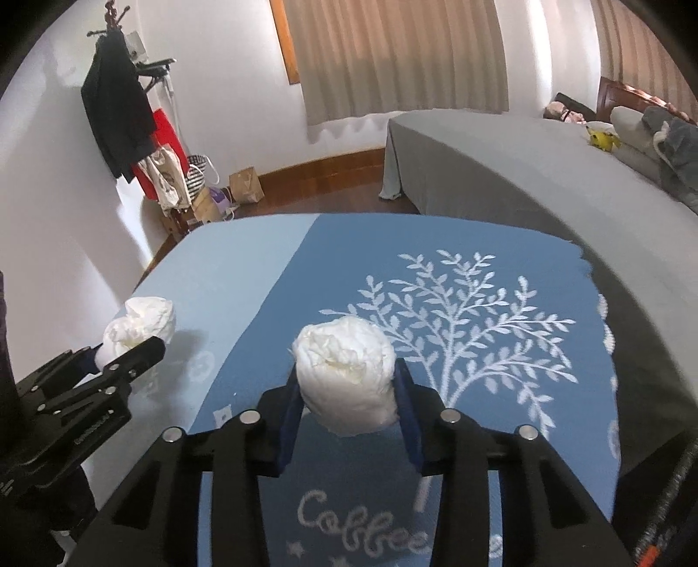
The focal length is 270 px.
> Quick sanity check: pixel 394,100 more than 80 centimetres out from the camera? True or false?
True
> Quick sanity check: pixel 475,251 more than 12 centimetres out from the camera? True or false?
True
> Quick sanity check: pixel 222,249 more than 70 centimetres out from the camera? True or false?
False
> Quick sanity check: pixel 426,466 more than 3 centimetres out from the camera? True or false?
True
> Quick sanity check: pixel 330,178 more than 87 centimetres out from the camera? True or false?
True
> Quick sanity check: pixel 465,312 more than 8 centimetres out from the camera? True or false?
True
